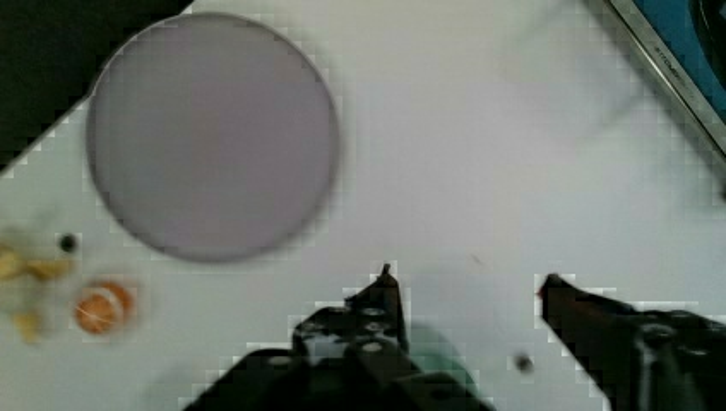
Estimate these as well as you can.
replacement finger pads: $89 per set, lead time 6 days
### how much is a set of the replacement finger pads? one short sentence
A set costs $89.

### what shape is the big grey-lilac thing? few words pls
Round, like a flat disc

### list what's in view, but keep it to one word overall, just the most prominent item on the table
Plate

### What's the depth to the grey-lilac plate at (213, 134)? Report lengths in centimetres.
52.3 cm

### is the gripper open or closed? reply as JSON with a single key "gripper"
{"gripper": "open"}

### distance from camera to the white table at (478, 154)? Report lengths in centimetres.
54.0 cm

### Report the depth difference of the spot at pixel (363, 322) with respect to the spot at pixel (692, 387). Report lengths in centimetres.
3.6 cm

